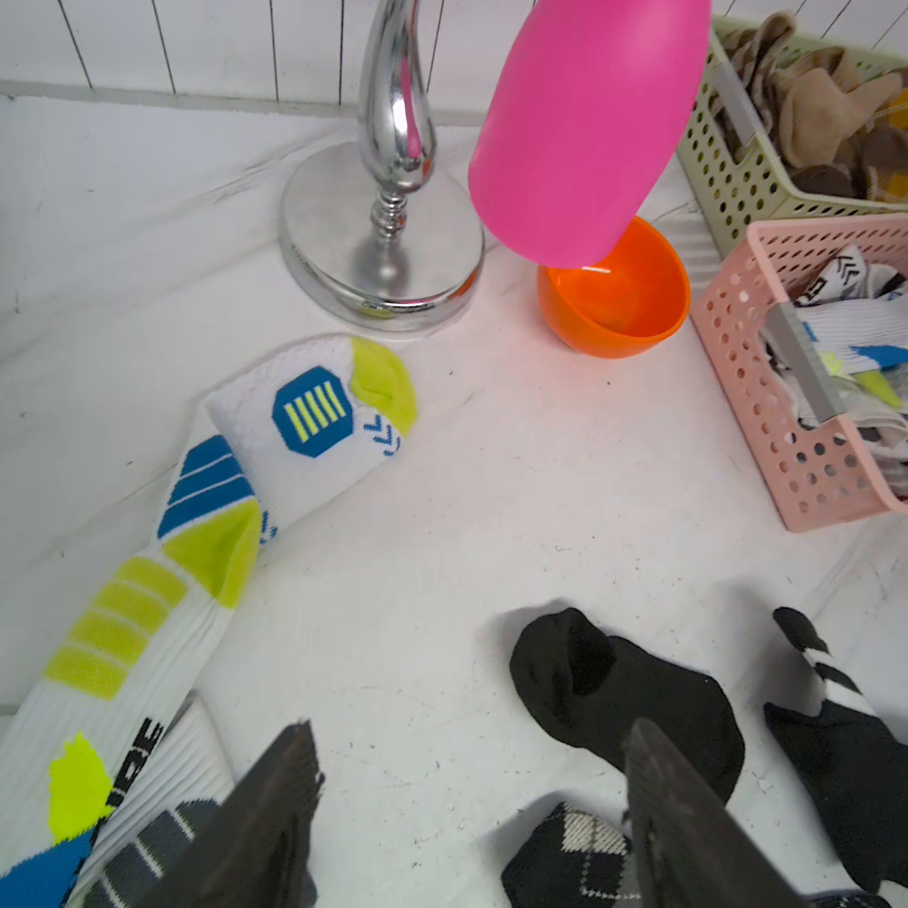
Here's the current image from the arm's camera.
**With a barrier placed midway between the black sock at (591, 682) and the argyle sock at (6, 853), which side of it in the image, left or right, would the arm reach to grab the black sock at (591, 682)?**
right

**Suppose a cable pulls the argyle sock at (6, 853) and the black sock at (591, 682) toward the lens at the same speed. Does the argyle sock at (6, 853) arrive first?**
yes

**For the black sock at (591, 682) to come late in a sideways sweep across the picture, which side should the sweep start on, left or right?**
left

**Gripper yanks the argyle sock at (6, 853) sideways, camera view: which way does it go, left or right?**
right

